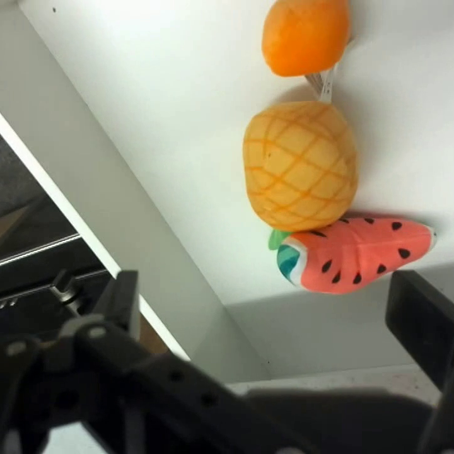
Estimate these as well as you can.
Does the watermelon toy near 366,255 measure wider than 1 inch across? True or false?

True.

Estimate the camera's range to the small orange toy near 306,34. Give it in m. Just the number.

0.27

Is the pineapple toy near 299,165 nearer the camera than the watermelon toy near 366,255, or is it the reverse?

pineapple toy

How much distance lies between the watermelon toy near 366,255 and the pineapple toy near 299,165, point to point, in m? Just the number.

0.11

